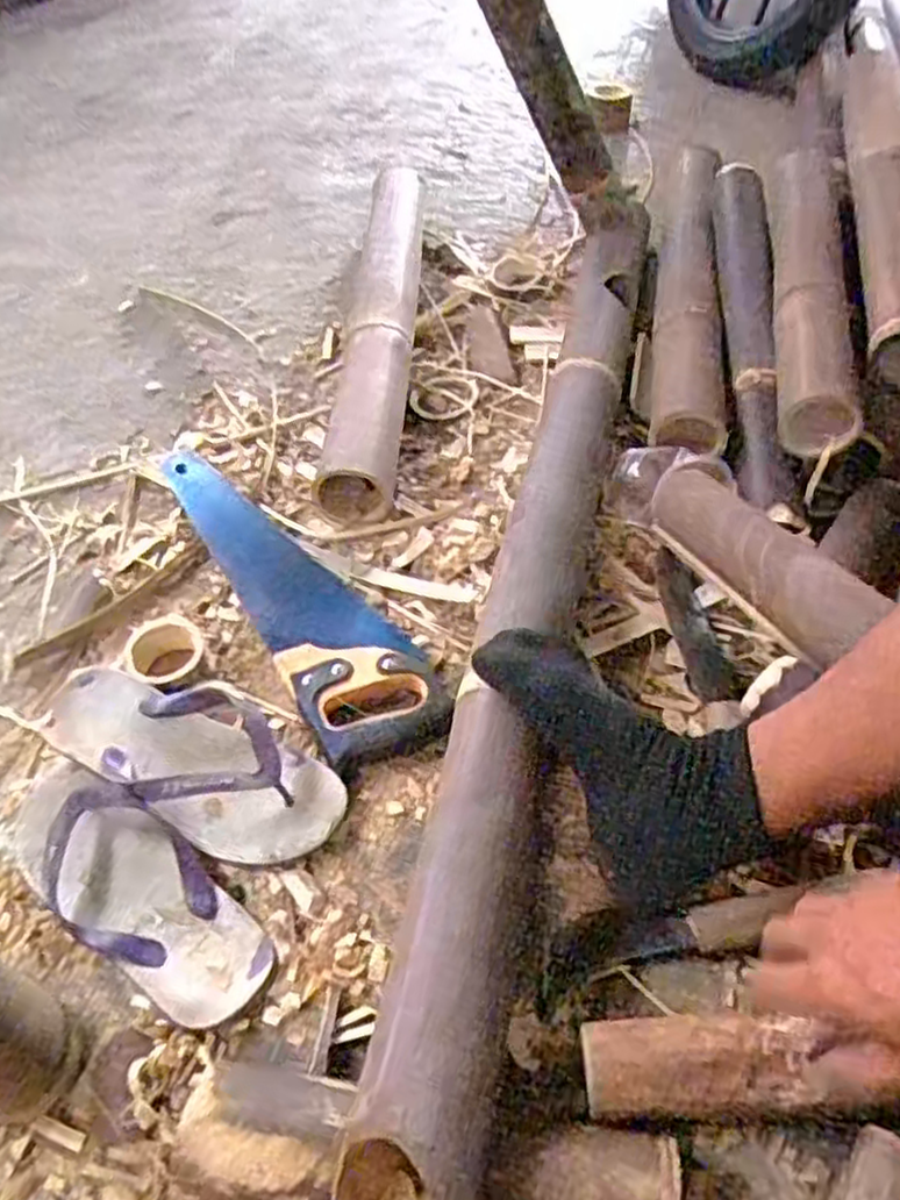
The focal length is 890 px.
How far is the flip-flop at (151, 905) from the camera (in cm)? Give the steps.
Opposite edges: (31, 791), (247, 1006)
Physical span ≈ 22.0 cm
Apparent span = √((247 − 31)² + (1006 − 791)²) = 305 px
Distance = focal length × physical span ÷ apparent span = 890 × 22.0 ÷ 305 = 64.2 cm
